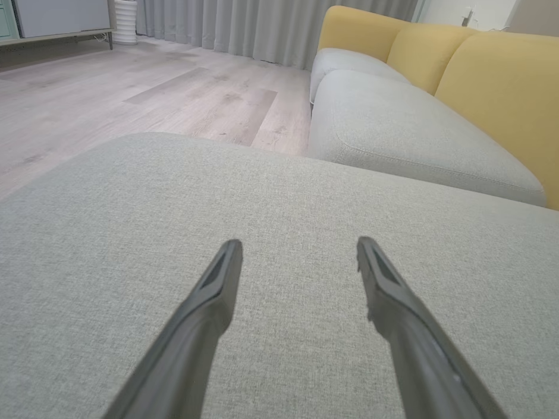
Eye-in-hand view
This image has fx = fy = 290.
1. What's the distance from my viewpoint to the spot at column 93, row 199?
29 cm
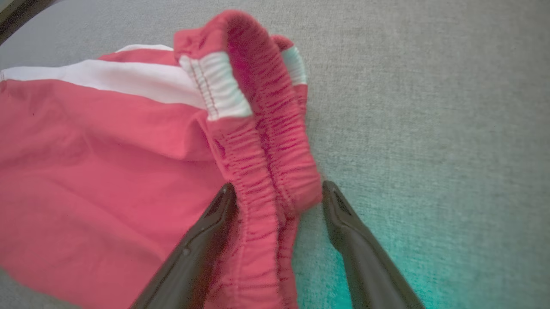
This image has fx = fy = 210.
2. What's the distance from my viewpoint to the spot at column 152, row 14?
20 cm
